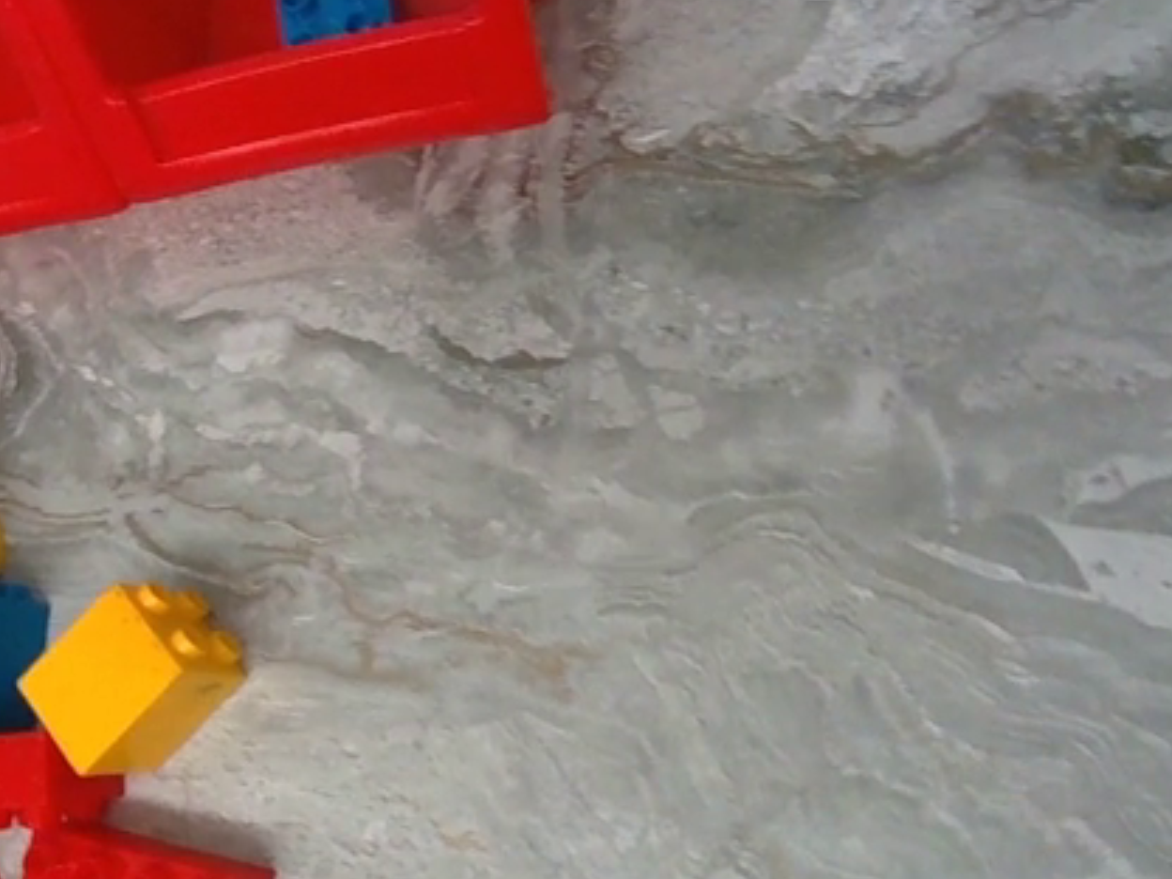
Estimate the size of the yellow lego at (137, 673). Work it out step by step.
Physical span ≈ 5.0 cm
Edge pixels: (63, 748), (205, 607)
Span in pixels = √((205 − 63)² + (748 − 607)²) = 200 px
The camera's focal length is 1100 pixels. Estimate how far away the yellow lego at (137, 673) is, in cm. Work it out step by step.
Depth = focal length × physical span ÷ span in pixels = 1100 × 5.0 ÷ 200 = 27.5 cm
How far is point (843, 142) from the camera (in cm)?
27.4
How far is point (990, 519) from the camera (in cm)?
25.0
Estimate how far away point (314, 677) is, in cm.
29.2
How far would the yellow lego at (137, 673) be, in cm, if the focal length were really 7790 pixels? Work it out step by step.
Depth = focal length × physical span ÷ span in pixels = 7790 × 5.0 ÷ 200 = 194.8 cm
